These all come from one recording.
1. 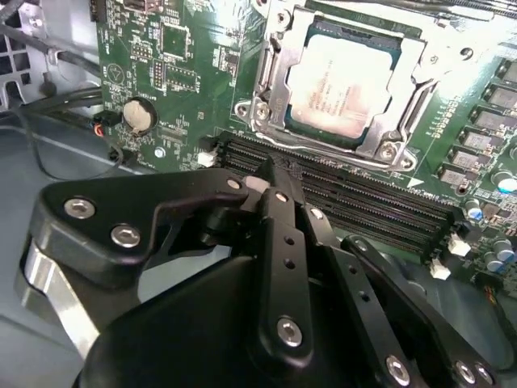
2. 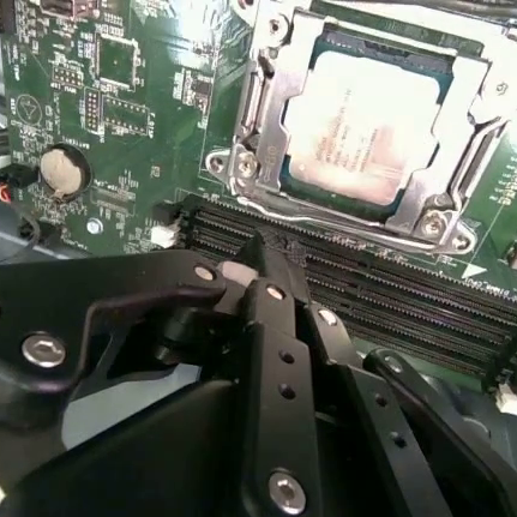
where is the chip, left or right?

right

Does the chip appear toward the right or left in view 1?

right

